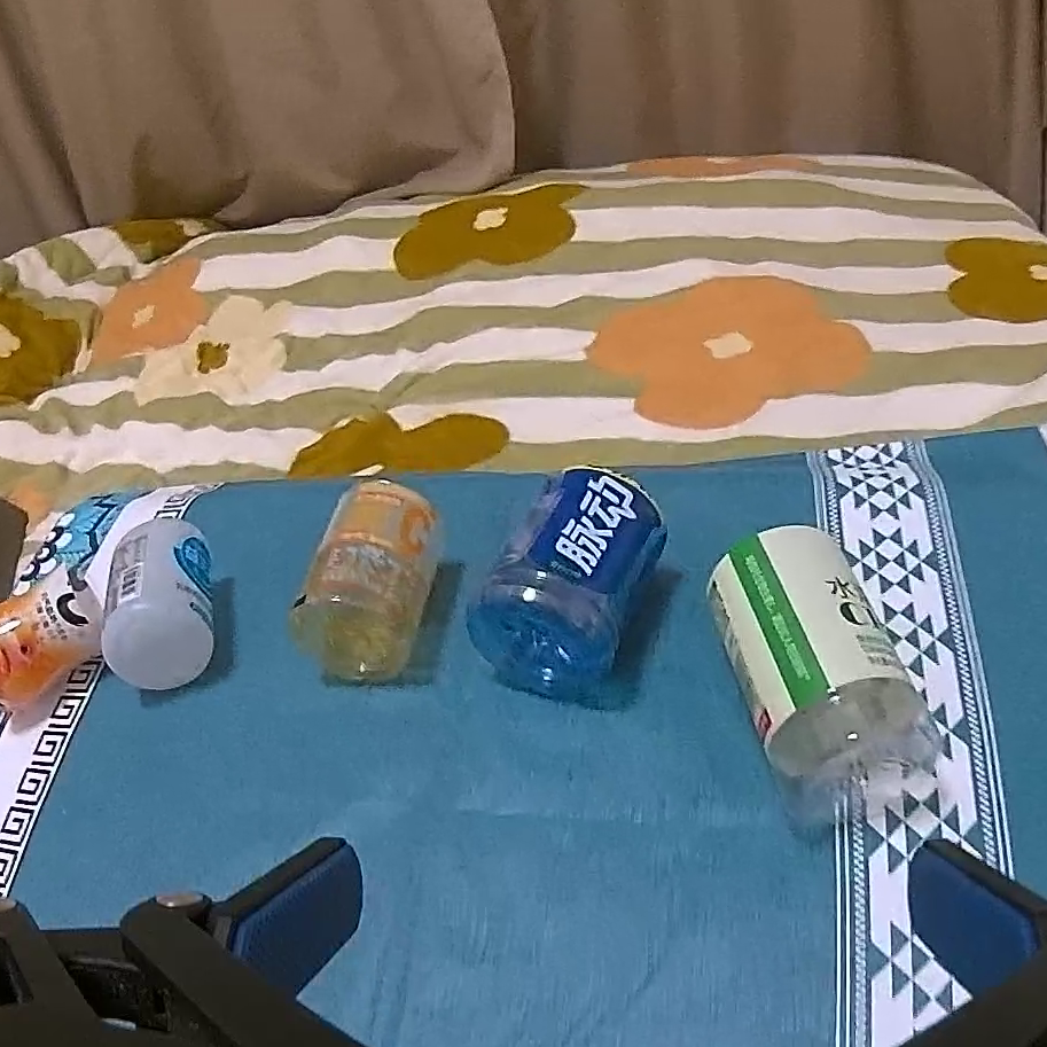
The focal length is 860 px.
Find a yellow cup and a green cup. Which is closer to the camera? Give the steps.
Yellow cup: at (369, 594), depth ≈ 35.8 cm
Green cup: at (815, 651), depth ≈ 30.0 cm
Comparison: 30.0 < 35.8
Closer: green cup
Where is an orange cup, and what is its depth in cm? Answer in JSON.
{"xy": [25, 634], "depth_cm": 37.9}
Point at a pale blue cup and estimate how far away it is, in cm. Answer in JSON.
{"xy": [157, 606], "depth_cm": 37.0}
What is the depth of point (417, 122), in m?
1.185
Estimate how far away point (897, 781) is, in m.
0.328
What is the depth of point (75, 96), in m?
1.071
